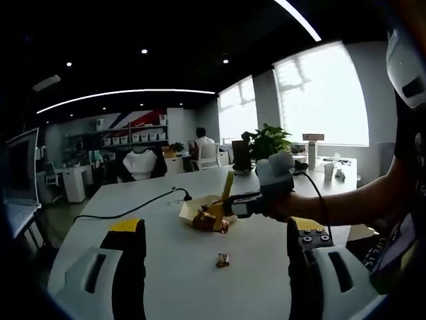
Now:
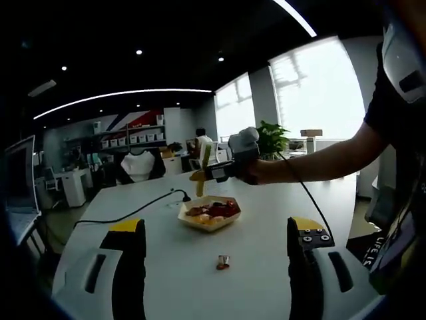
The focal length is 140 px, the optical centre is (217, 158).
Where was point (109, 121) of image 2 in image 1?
[112, 118]
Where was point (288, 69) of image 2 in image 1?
[292, 73]
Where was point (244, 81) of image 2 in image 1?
[248, 84]
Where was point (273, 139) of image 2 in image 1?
[276, 142]
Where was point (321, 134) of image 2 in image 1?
[322, 138]
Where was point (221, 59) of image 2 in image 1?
[226, 61]
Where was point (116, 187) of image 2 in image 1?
[117, 184]
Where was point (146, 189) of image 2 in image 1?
[147, 187]
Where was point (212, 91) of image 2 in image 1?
[216, 93]
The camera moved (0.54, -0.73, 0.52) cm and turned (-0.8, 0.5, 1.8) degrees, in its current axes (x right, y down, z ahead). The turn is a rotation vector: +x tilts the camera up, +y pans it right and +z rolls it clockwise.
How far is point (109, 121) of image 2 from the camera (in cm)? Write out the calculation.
Same point in image 1: (112, 118)
Lens distortion: too large to triangulate
Estimated depth ≈ 395.3 cm
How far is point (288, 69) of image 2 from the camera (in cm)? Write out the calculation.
Same point in image 1: (292, 73)
Lens distortion: too large to triangulate
Estimated depth ≈ 197.3 cm
